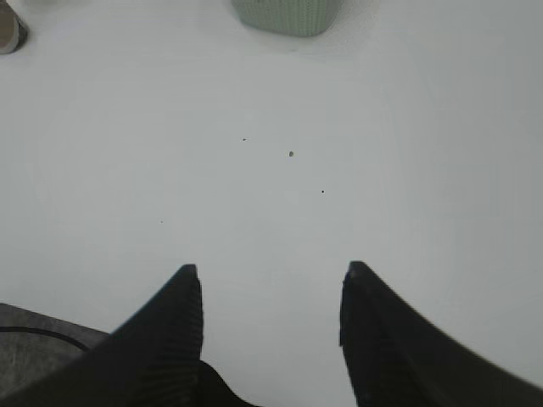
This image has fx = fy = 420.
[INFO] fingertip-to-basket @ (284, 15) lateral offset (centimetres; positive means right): 2.7
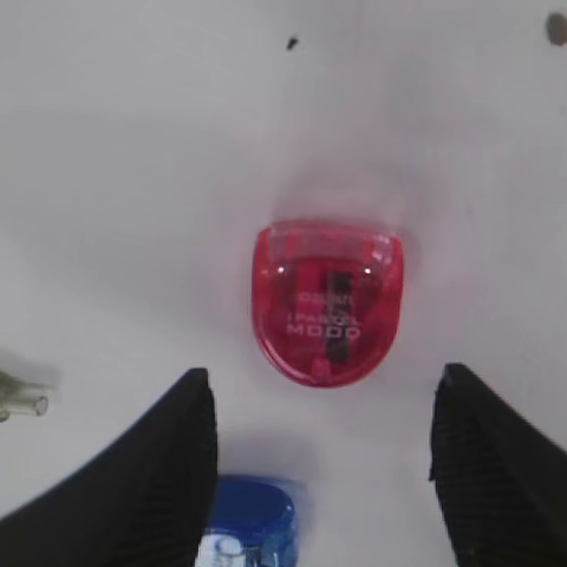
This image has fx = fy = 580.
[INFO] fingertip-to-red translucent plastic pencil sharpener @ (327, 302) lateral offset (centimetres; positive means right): 0.2
